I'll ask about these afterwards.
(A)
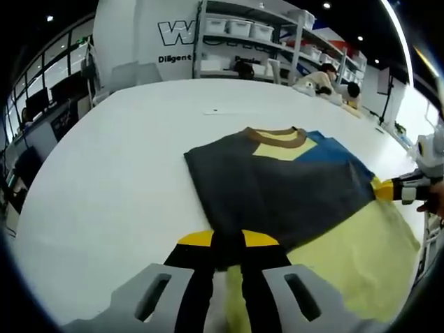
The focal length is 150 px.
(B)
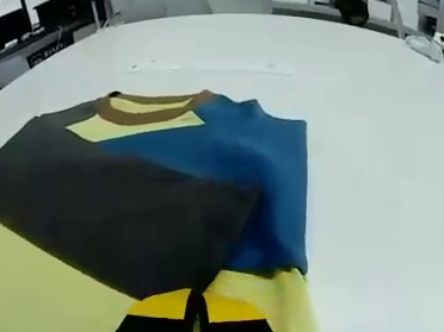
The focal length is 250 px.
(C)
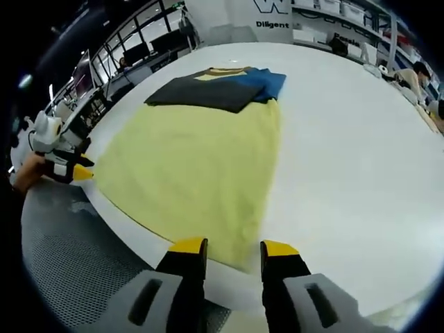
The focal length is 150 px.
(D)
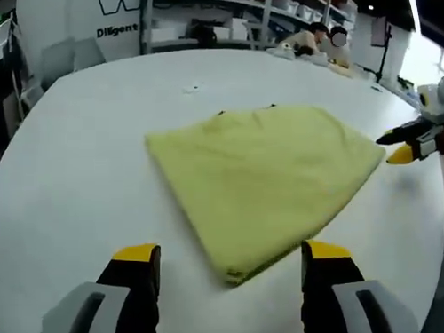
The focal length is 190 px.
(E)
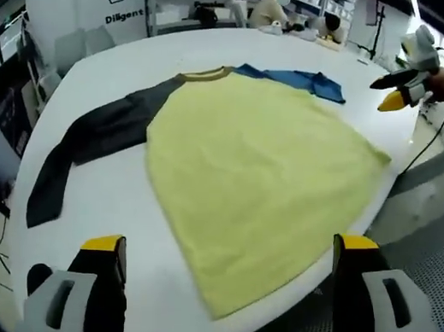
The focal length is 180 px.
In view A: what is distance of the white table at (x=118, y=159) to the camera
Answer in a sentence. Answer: It's roughly 188mm from the lens.
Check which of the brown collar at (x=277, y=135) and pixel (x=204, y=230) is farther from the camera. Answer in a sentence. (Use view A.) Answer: My answer is the brown collar at (x=277, y=135).
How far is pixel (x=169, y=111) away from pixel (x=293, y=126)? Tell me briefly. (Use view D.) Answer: 214mm
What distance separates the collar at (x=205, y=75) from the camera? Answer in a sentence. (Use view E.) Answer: That's 386mm.
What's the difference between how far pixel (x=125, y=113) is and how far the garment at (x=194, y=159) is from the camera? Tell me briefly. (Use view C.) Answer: 160mm behind.
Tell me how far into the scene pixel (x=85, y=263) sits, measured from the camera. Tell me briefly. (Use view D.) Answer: Approximately 115mm.
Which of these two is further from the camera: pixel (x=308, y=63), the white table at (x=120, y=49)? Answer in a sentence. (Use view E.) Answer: It would be the white table at (x=120, y=49).
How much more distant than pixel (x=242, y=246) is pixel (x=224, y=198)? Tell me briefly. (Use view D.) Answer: Something like 39mm.
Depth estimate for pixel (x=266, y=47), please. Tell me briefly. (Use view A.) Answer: Approximately 2010mm.
